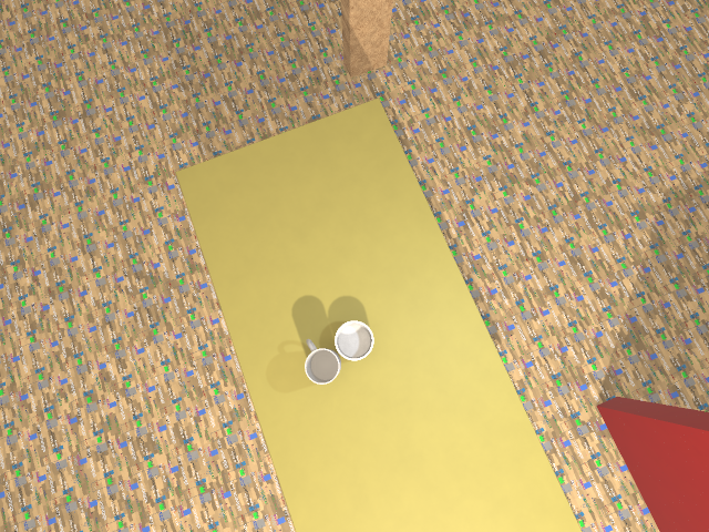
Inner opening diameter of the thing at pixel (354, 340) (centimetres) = 9.1 centimetres
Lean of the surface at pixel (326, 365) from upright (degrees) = 90 degrees
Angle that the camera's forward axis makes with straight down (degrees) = 12 degrees
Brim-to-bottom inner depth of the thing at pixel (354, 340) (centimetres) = 5.4 centimetres
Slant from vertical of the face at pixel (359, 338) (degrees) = 90 degrees
